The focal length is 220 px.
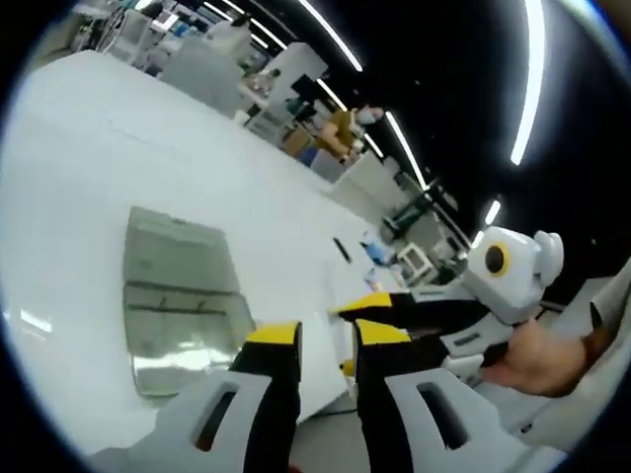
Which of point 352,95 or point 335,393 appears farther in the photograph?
point 352,95

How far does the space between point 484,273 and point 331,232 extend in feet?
2.433

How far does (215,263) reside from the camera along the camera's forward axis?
29.2 cm

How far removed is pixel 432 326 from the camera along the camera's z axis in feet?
0.524

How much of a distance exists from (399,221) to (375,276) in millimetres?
1463

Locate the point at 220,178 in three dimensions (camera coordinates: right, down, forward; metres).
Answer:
(-0.251, -0.149, 0.512)

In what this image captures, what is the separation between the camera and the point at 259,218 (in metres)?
0.535

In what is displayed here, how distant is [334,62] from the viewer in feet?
12.229

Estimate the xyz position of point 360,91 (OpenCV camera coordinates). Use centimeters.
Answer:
(106.3, -354.5, 432.9)

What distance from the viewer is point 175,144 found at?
442 mm

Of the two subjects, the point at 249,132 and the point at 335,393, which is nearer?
the point at 335,393

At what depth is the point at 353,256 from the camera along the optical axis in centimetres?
85.6

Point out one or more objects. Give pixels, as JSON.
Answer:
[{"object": "table", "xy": [81, 146]}]

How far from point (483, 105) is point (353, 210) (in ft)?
9.151

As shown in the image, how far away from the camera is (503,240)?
0.118 metres

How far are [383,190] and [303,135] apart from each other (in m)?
3.038

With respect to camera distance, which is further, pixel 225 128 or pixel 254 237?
pixel 225 128

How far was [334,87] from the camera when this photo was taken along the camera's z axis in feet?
13.643
